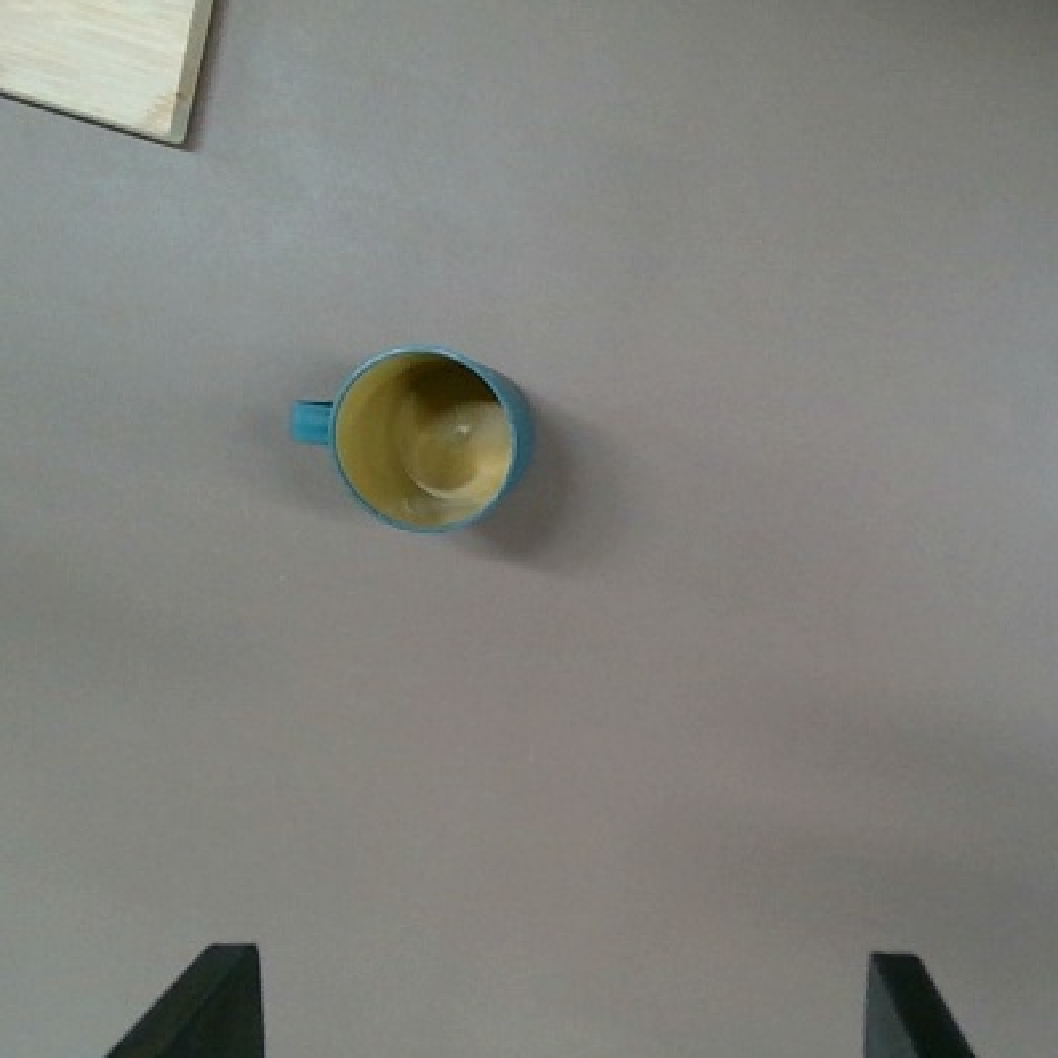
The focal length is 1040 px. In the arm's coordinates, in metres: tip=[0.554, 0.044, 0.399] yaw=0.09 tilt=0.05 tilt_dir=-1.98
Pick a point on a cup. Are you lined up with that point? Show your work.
Cup: pixel (430, 433)
Where the gripper would land: (631, 592)
Offset right in the picture ≈ -0.104 m
Offset up in the picture ≈ 0.087 m
Picture right, in the arm's axes = (cos(yaw), sin(yaw)) = (cos(0.09), sin(0.09)) = (0.996, 0.090)
Picture up, in the arm's axes = (-sin(yaw), cos(yaw)) = (-0.090, 0.996)
Move = offset right × picture right + offset up × picture up = -0.104 × (0.996, 0.090) + 0.087 × (-0.090, 0.996) = (-0.111, 0.077) m
Target = tip + move = (0.554, 0.044) + (-0.111, 0.077) = (0.443, 0.121) m
Length of the move = √((-0.111)² + 0.077²) = 0.135 m
Lined up (within 0.02 m)? 0.135 ≥ 0.02, so no
